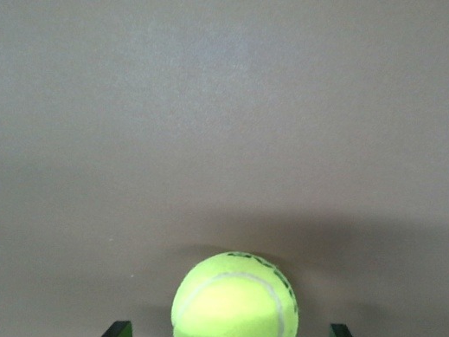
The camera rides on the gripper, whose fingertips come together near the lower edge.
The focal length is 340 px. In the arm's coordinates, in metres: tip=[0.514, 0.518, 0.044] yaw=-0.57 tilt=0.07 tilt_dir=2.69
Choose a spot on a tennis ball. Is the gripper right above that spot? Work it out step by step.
Tennis ball: pixel (234, 315)
Where the gripper would land: (233, 331)
Offset right in the picture ≈ 0.001 m
Offset up in the picture ≈ 0.008 m
Picture right, in the arm's axes = (cos(yaw), sin(yaw)) = (cos(-0.57), sin(-0.57)) = (0.842, -0.540)
Picture up, in the arm's axes = (-sin(yaw), cos(yaw)) = (0.540, 0.842)
Move = offset right × picture right + offset up × picture up = 0.001 × (0.842, -0.540) + 0.008 × (0.540, 0.842) = (0.005, 0.006) m
New position = tip + move = (0.514, 0.518) + (0.005, 0.006) = (0.519, 0.524) m
Distance to move = √(0.005² + 0.006²) = 0.008 m
Lined up (within 0.02 m)? 0.008 < 0.02, so yes
